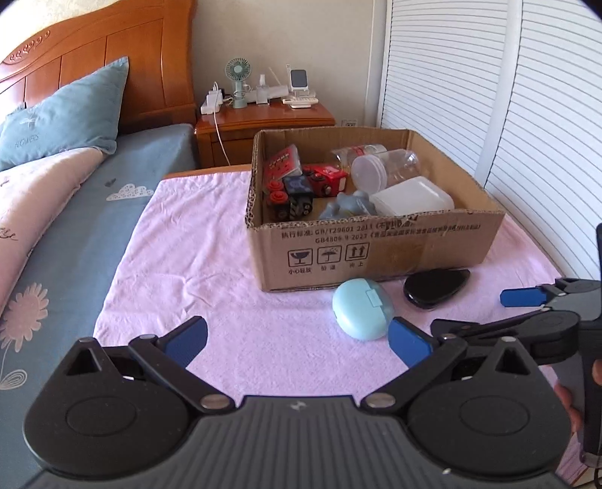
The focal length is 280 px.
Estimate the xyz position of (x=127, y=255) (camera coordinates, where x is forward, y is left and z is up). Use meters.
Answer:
(0.294, 0.206, -0.004)

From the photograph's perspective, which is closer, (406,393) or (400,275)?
(406,393)

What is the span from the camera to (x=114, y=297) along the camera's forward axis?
0.806 feet

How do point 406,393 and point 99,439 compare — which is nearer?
point 99,439

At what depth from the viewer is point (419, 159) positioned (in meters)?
0.395

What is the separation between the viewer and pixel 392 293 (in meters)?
0.256

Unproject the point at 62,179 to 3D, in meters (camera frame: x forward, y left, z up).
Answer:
(0.512, 0.607, 0.188)

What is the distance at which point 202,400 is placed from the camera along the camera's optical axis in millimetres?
60

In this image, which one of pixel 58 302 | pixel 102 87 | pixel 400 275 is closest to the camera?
pixel 400 275

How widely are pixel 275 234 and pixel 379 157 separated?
200 mm

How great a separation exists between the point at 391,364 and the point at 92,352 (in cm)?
20.3

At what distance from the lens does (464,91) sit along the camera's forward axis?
620mm

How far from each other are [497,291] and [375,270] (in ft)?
0.495

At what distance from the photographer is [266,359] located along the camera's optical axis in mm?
210

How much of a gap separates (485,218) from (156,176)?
68.9cm

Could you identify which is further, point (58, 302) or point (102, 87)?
point (102, 87)

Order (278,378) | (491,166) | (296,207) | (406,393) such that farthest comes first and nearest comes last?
(491,166) > (296,207) > (278,378) > (406,393)

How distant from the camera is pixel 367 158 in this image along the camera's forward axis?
321 mm

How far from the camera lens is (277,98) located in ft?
3.412

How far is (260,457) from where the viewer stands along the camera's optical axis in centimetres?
4.2

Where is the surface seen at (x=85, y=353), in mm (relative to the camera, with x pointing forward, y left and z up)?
(70, 72, -34)

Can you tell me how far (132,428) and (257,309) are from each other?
0.661 ft

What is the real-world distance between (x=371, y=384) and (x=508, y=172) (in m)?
0.624
